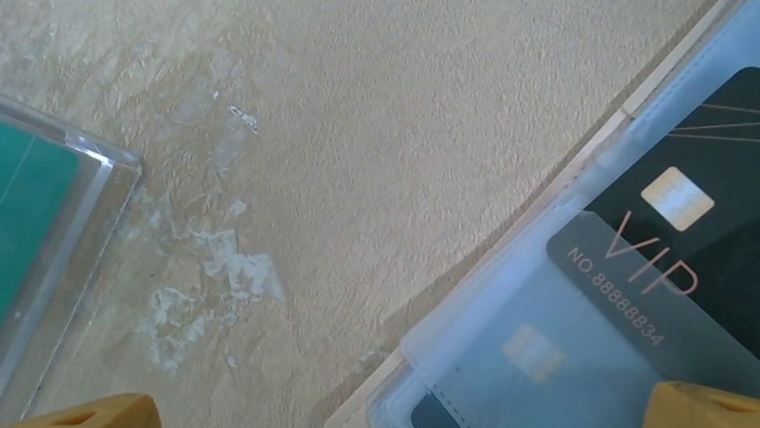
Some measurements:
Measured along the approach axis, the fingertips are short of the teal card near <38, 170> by 5.2 centimeters.
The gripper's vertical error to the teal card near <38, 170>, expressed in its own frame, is 3.0 centimeters up.
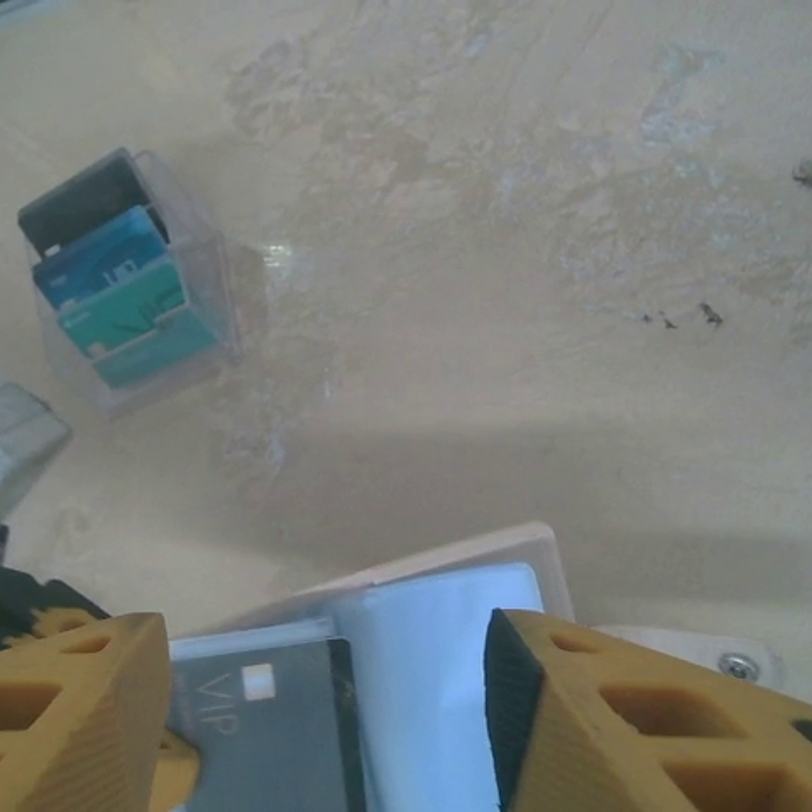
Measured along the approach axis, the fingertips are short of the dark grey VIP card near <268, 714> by 6.2 centimeters.
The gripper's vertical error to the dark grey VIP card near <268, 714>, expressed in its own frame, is 9.4 centimeters down.
